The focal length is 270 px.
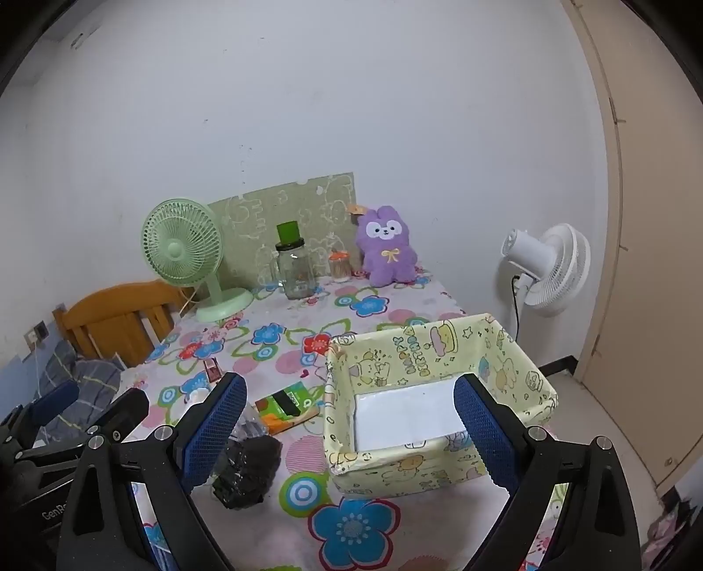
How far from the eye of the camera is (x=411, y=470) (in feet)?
0.57

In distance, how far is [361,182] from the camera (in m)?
0.69

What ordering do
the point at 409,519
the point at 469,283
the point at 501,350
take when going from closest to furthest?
1. the point at 409,519
2. the point at 501,350
3. the point at 469,283

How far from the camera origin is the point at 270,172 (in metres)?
0.66

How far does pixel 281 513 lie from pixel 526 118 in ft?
3.62

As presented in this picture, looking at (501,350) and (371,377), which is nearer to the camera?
(501,350)

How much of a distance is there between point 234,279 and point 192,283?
0.21 m

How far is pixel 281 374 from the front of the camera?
1.337 feet

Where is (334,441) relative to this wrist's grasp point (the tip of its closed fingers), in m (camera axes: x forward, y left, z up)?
(0.052, 0.012, -0.067)

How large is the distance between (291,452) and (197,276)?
1.519ft

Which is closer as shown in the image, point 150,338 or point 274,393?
point 274,393

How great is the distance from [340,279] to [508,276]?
0.59 meters

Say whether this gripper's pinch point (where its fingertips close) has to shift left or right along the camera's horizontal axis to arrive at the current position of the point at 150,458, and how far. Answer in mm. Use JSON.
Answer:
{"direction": "left", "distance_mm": 58}

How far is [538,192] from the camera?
699 millimetres

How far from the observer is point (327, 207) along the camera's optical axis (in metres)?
0.71

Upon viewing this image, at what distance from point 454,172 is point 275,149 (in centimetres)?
50.8

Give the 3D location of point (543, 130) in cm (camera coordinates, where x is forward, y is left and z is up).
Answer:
(59.9, -65.6, 57.8)

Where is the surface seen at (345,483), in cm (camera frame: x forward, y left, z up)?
(17.6, 0.3, -14.2)

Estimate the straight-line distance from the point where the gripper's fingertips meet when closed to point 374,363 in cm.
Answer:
18.3

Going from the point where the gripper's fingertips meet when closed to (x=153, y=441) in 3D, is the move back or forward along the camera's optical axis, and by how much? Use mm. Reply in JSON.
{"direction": "back", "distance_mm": 71}

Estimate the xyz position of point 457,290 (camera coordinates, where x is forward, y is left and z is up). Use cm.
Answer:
(83.6, -35.3, 3.3)

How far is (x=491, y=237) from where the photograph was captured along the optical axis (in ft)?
2.51

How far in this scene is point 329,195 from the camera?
0.70m

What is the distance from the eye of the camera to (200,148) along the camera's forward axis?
1.967 ft

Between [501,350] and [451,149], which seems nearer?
[501,350]

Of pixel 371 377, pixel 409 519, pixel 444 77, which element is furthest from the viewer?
pixel 444 77

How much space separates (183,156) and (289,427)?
0.77 meters
